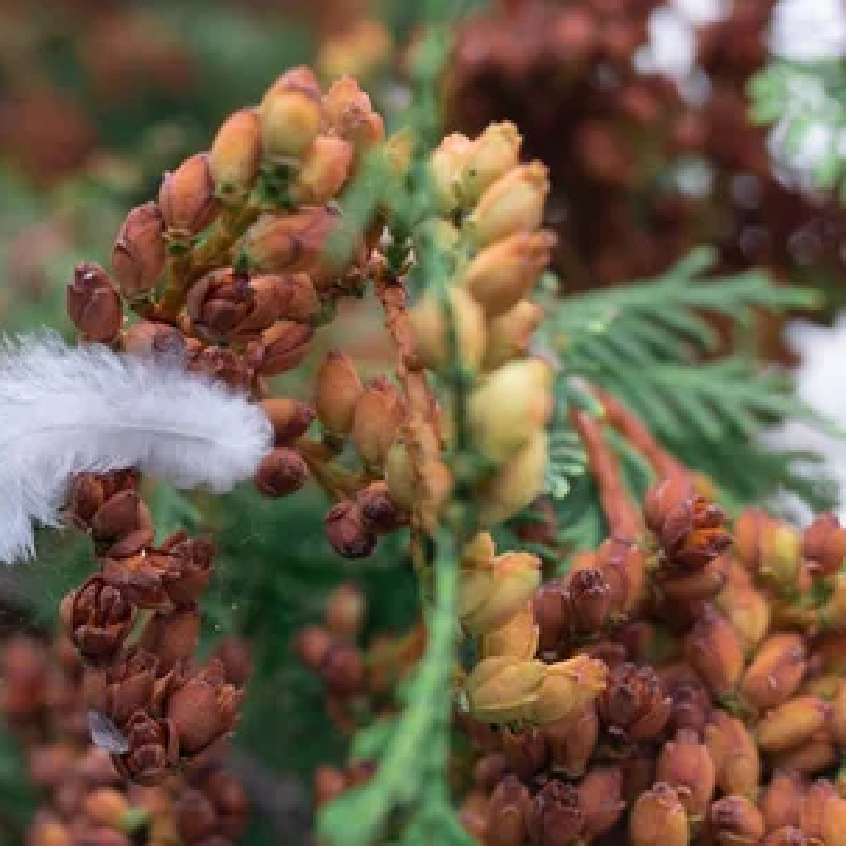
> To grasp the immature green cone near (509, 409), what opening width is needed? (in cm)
0.9
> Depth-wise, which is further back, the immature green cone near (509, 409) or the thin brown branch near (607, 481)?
thin brown branch
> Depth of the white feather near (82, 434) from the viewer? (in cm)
28.0
